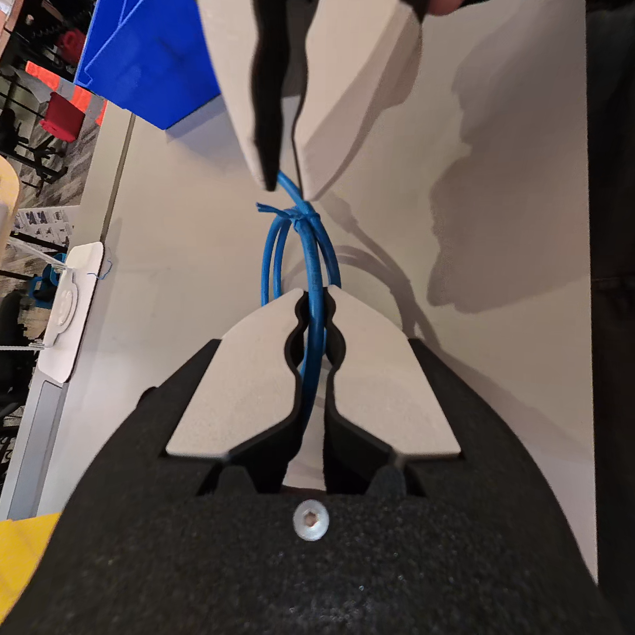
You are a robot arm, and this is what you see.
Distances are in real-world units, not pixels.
What's the as-the-crow-flies distance from pixel <321, 187> to pixel <93, 555>?
10.7 cm.
How much more depth does pixel <223, 129> have than pixel <581, 470>?
21.1 cm.
Which is nearer to us in this shot, pixel <157, 194> or pixel <491, 213>?
Pixel <491, 213>.
